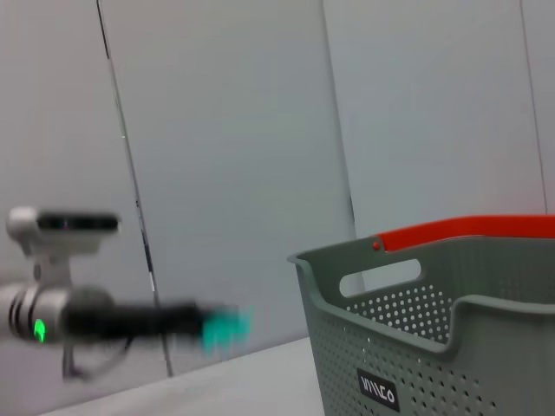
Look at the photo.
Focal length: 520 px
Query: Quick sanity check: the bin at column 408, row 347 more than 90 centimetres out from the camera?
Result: nope
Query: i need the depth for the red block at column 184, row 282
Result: can't see any red block
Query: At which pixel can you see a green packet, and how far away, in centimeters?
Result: not in this picture
